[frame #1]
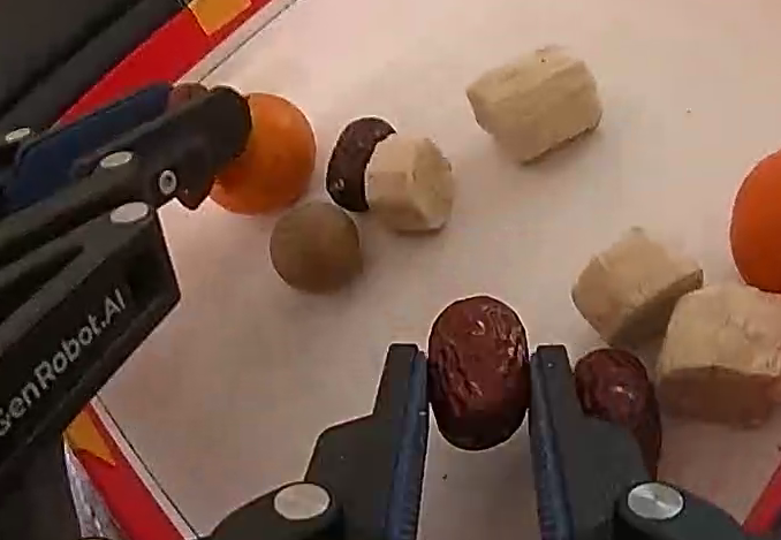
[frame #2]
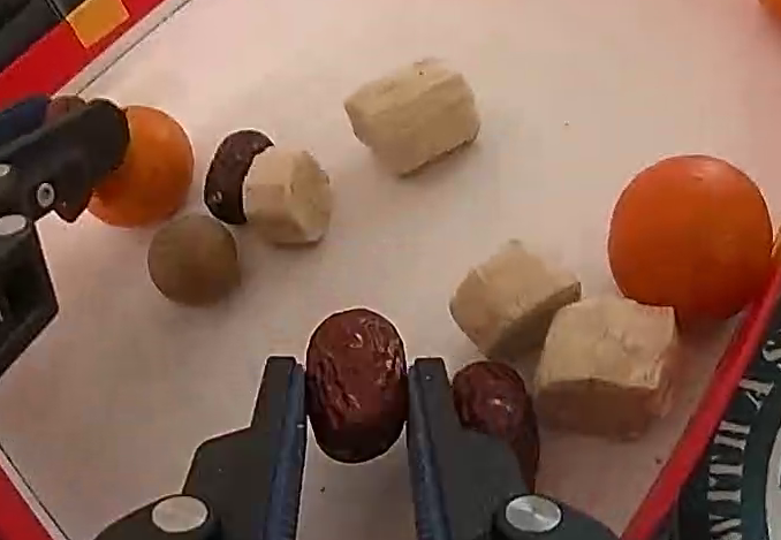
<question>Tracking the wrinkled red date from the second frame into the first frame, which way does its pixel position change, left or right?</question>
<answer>right</answer>
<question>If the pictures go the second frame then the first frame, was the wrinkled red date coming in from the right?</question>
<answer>no</answer>
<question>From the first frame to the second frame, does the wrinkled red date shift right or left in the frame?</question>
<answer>left</answer>
